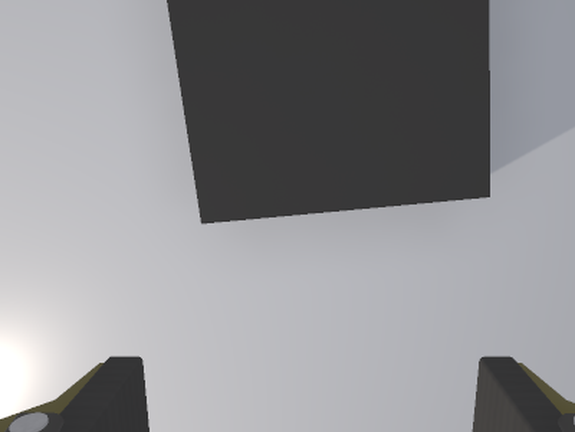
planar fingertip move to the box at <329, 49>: right 0.7 centimetres / up 8.2 centimetres
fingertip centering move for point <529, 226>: right 10.7 centimetres / up 0.6 centimetres
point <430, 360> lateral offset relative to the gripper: right 6.3 centimetres
